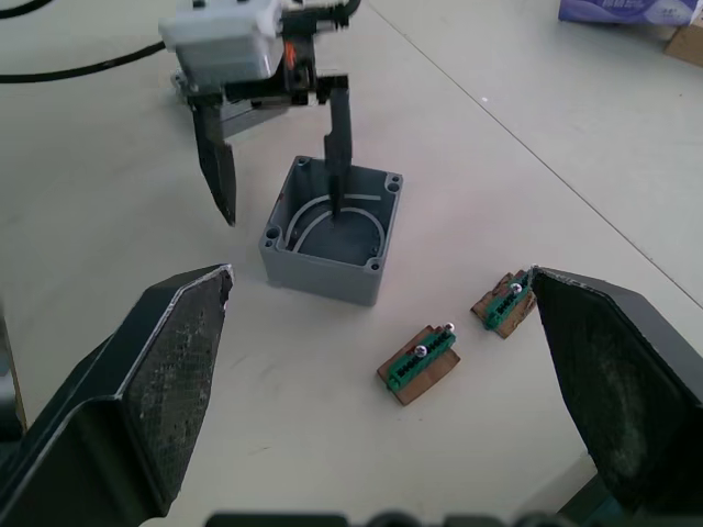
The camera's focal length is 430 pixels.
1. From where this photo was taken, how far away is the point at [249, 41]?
It's 6.1 inches away.
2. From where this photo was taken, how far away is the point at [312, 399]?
It's 9.7 inches away.
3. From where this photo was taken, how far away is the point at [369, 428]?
It's 9.4 inches away.
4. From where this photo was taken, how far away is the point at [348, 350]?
It's 10.4 inches away.
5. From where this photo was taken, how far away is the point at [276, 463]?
It's 9.0 inches away.
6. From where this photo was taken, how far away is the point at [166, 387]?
It's 2.7 inches away.
